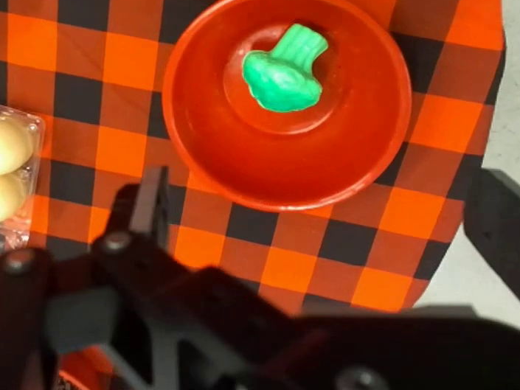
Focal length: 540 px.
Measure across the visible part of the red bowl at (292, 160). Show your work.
Physical size ≈ 16.1 cm
Edges: (167, 128), (405, 68)
Size in the image = √((405 − 167)² + (128 − 68)²) = 245 px
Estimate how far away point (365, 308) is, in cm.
48.4
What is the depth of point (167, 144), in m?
0.45
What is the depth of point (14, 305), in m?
0.10
